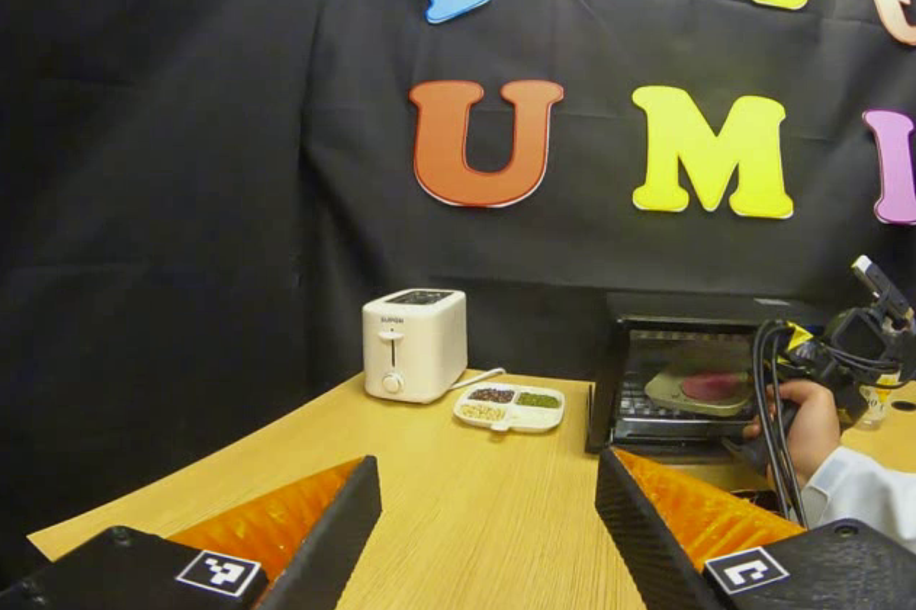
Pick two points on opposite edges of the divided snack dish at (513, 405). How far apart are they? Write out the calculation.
Real size: about 15.0 cm
Edges: (453, 408), (565, 408)
Apparent size = 565 - 453 = 112 px
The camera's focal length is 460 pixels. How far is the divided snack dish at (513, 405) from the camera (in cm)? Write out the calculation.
Distance = focal length * real size / apparent size = 460 * 15.0 / 112 = 61.6 cm
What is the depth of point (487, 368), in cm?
88.1
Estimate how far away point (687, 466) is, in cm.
44.9
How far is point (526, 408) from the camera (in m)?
0.590
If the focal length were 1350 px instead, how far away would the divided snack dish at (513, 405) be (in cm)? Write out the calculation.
Distance = focal length * real size / apparent size = 1350 * 15.0 / 112 = 180.8 cm
